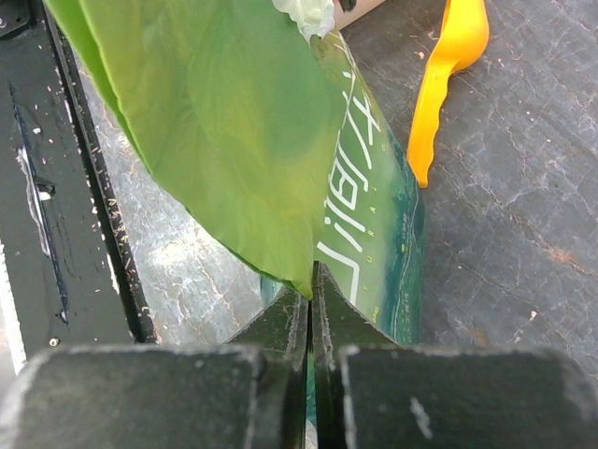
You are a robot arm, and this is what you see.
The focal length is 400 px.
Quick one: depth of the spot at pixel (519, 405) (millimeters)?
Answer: 30 mm
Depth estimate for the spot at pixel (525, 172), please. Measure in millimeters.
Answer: 357 mm
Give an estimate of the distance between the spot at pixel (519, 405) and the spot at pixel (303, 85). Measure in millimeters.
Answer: 143 mm
